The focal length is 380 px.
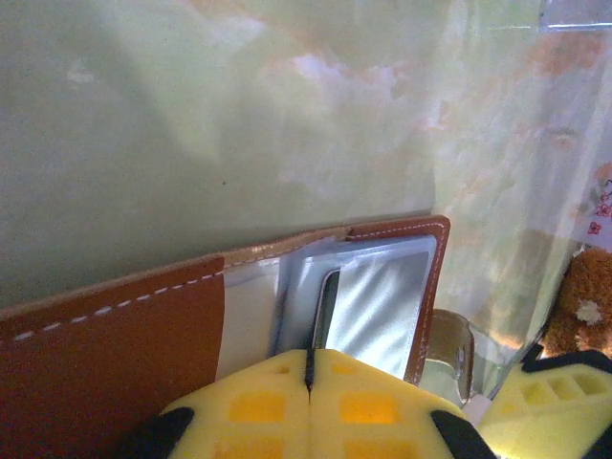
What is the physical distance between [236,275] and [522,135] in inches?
6.90

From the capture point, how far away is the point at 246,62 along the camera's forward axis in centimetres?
6.6

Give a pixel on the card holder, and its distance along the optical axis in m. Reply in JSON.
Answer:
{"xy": [96, 335], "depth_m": 0.053}

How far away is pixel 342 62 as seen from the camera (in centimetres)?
8.2

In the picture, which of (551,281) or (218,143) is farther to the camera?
(551,281)

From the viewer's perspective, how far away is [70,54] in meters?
0.047

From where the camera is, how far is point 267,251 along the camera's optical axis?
0.260 feet

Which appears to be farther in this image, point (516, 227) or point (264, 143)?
point (516, 227)

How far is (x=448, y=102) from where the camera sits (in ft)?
0.399

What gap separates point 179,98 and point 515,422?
0.177 metres

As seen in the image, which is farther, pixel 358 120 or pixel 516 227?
pixel 516 227

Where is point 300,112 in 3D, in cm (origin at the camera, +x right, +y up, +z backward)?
(-0.1, 2.4, -7.8)

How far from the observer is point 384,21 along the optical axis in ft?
0.288

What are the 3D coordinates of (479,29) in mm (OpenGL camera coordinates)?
(56, 65, -121)

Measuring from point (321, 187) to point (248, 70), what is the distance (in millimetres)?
33

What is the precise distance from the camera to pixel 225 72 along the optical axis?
2.49 inches

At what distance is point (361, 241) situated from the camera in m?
0.101

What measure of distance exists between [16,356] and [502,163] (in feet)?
0.622
